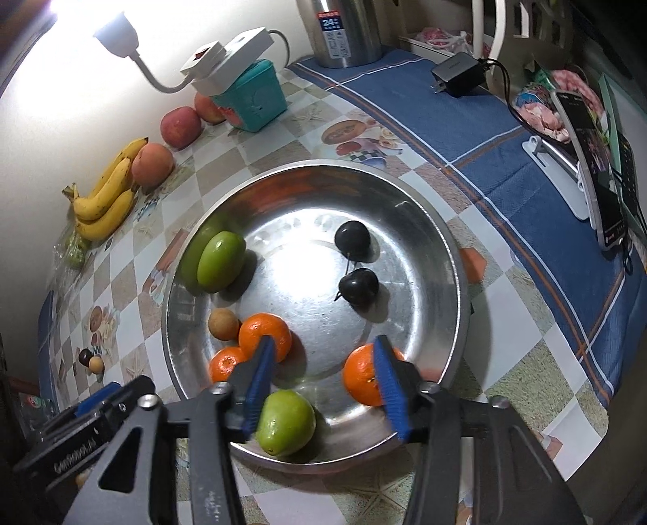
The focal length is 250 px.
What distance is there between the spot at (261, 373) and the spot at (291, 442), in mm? approximately 66 millimeters
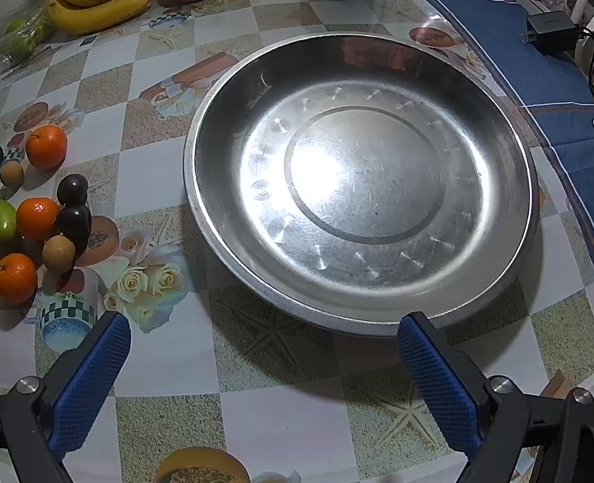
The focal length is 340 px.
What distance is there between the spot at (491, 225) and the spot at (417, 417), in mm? approximately 129 millimeters
